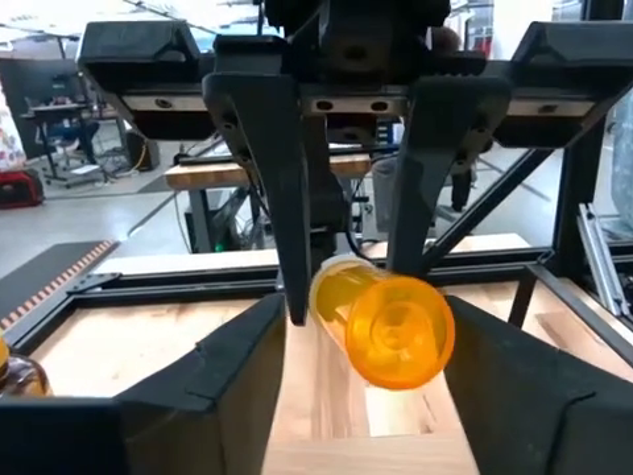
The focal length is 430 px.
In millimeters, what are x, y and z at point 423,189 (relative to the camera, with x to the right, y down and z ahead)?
(37, -16, 144)

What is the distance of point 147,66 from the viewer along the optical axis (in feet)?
0.483

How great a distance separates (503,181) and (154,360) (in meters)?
0.498

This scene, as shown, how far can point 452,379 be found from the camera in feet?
0.312

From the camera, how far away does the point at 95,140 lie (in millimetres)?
5673

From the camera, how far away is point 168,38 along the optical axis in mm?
146

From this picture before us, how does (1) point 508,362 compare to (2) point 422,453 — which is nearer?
(1) point 508,362

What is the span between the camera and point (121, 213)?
422.5 cm

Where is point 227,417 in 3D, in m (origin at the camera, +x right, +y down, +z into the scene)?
(-0.013, 0.026, 0.060)

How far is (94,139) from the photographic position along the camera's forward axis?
18.558 ft

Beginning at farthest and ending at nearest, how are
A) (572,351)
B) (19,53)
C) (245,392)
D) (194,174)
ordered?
1. (19,53)
2. (194,174)
3. (572,351)
4. (245,392)

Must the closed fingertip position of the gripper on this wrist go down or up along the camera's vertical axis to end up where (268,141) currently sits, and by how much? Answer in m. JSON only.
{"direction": "up", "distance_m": 0.052}

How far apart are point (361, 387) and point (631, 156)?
277.9 centimetres

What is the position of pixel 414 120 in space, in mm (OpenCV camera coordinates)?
(32, -38, 139)

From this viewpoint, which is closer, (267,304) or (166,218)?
(267,304)

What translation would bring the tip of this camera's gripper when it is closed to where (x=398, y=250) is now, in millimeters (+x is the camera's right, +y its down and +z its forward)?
(16, -15, 43)

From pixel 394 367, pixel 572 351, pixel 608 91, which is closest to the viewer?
pixel 394 367

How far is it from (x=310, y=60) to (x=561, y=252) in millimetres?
577

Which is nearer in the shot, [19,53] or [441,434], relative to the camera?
[441,434]

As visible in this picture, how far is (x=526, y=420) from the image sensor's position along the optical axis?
66 millimetres

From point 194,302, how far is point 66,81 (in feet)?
19.233

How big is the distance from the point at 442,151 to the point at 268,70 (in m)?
0.063

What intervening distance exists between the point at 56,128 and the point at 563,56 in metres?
6.352

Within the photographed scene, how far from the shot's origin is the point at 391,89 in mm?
145

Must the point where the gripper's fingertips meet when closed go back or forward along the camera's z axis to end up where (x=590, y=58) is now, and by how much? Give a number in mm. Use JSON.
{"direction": "forward", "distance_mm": 22}

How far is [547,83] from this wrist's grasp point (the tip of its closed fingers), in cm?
10.3

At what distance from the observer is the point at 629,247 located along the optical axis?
2.047ft
